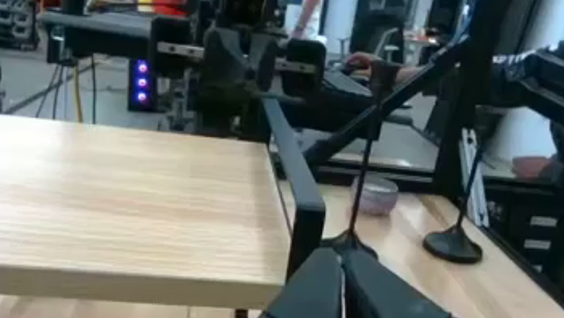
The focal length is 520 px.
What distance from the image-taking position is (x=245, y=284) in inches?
7.52

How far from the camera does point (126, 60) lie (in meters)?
1.123

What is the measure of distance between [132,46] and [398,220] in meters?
0.667

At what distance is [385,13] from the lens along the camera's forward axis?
348.3 cm

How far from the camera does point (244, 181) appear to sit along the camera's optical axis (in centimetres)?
29.1

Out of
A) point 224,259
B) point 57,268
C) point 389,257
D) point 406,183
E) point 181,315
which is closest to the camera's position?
point 57,268

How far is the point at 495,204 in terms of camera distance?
809 mm

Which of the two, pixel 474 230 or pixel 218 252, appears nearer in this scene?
pixel 218 252

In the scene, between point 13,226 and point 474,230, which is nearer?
point 13,226

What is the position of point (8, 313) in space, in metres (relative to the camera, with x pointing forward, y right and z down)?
(0.379, -0.199, 0.113)

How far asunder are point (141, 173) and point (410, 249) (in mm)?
390

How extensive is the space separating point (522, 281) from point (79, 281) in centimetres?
50.3

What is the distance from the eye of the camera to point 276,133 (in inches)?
10.73

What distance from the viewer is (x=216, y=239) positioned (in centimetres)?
22.0

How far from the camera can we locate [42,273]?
0.182 m

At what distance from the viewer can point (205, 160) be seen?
316 millimetres

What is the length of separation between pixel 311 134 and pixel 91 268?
687 mm

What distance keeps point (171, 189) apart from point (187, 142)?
86mm

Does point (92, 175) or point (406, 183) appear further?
point (406, 183)

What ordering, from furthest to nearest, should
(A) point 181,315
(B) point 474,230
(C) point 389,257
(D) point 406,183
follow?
(D) point 406,183, (B) point 474,230, (C) point 389,257, (A) point 181,315

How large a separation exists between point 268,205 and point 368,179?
46.9 cm

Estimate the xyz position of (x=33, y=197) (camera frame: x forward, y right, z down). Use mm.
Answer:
(235, -111, 18)

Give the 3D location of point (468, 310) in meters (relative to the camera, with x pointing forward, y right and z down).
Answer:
(0.476, 0.174, 0.142)
